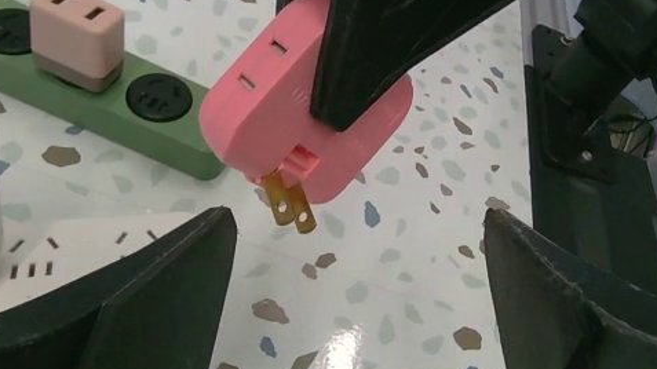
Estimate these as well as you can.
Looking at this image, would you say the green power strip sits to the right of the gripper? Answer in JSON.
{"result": false}

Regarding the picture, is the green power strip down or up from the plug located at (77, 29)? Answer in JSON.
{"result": "down"}

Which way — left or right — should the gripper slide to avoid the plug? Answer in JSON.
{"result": "right"}

